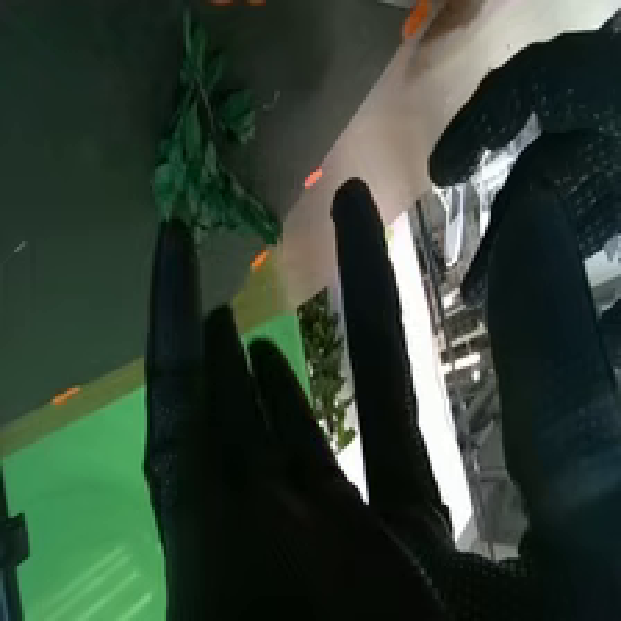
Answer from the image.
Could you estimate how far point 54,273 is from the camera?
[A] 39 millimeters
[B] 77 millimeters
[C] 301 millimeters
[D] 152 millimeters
D
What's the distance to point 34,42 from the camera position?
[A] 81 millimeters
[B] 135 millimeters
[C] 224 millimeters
A
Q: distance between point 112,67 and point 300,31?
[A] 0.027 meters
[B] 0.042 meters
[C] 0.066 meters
C
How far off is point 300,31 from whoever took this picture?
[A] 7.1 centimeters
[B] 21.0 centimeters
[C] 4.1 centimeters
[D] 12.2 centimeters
D
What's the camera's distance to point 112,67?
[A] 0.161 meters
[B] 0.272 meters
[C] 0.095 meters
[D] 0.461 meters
C
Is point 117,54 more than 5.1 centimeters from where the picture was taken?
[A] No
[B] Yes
B
